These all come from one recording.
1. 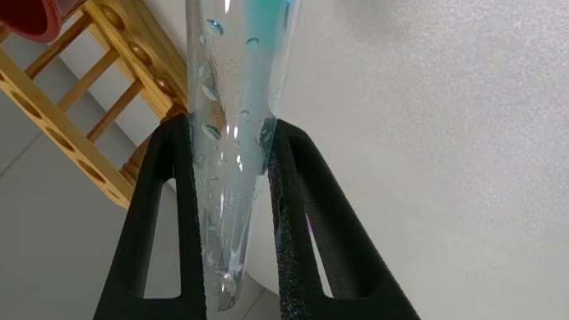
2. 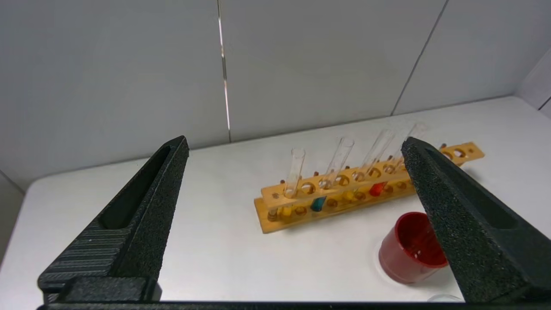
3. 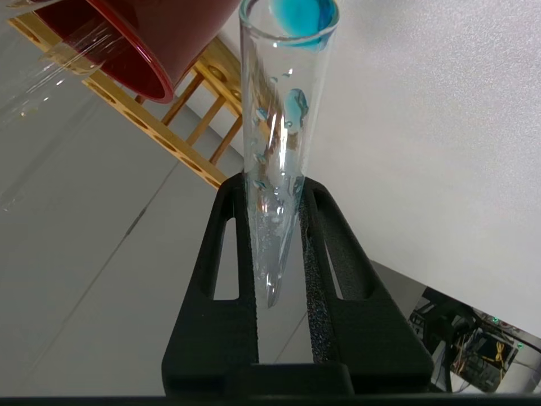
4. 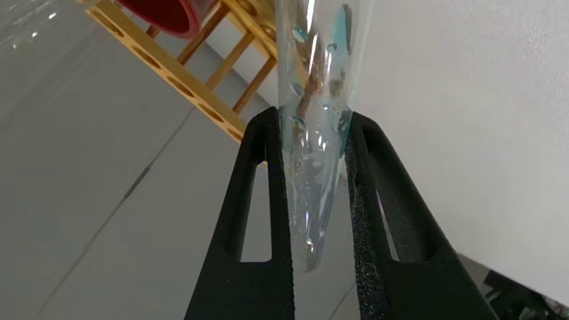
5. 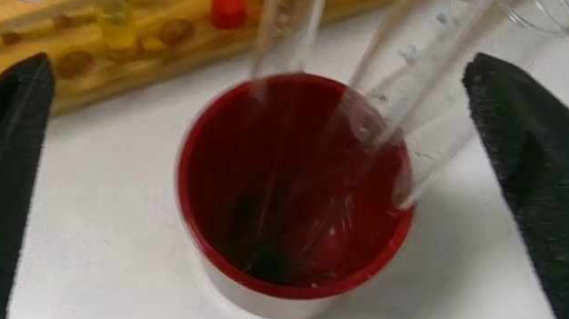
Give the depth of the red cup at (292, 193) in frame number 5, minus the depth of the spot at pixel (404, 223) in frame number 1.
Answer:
-7.3 cm
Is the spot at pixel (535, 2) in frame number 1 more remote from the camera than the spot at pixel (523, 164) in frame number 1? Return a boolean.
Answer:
False
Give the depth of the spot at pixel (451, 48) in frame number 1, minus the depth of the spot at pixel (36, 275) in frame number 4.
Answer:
-29.1 cm
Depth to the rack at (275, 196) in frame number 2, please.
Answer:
Approx. 41.8 cm
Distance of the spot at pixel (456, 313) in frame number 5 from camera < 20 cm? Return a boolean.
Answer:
False
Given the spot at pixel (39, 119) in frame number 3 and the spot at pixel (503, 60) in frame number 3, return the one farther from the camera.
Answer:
The spot at pixel (39, 119) in frame number 3
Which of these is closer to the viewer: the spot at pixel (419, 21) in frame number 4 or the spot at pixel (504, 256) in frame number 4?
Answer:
The spot at pixel (419, 21) in frame number 4
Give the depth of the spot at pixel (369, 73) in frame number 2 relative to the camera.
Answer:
Approx. 57.1 cm
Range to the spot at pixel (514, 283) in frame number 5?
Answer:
Approx. 28.5 cm
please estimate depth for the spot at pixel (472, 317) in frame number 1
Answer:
Approx. 37.9 cm
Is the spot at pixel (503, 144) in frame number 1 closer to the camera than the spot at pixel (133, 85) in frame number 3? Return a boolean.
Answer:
False
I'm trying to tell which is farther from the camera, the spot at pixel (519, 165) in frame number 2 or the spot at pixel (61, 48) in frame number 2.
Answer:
The spot at pixel (519, 165) in frame number 2
